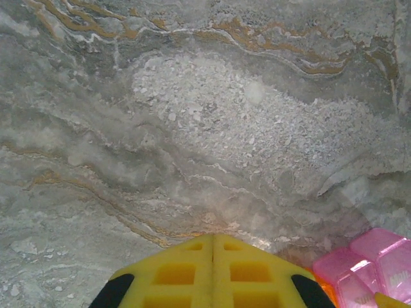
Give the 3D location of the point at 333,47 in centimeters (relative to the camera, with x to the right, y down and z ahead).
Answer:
(7.5, -6.5, 15.0)

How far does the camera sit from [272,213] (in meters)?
0.148

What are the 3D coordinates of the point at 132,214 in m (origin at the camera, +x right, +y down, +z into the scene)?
(-0.039, 0.031, 0.128)

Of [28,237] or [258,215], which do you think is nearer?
[28,237]

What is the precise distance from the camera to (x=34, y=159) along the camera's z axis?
11.5 cm

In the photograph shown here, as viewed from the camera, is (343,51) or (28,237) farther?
(343,51)

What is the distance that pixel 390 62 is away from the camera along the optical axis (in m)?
0.161

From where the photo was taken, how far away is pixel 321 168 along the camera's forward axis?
154 millimetres

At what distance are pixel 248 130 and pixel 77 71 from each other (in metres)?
0.091

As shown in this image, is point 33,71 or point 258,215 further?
point 258,215

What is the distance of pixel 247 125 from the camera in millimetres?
140

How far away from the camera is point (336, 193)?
0.158 meters

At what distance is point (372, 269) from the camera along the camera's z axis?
0.142 metres

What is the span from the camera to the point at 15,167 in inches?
4.48

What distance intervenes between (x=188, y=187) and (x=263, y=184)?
0.044 m

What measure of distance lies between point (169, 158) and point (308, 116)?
0.278ft
